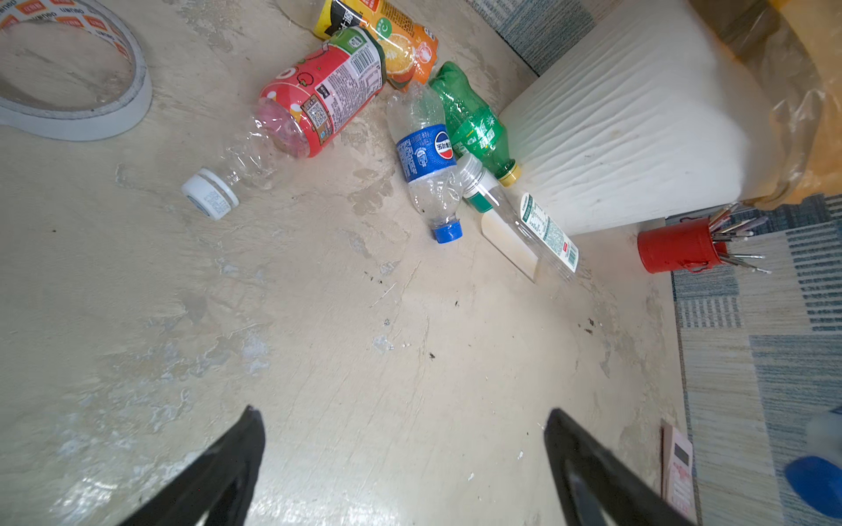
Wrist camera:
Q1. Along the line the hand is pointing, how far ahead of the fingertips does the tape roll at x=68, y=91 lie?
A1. Roughly 6.6 inches ahead of the tips.

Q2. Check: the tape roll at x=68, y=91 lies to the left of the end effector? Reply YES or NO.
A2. YES

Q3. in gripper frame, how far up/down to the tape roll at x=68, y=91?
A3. Shift 3.6 inches up.

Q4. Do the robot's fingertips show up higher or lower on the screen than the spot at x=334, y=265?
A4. In the photo, the robot's fingertips appear lower than the spot at x=334, y=265.

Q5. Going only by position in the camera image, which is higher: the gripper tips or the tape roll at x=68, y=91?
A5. In the camera image, the tape roll at x=68, y=91 appears higher than the gripper tips.

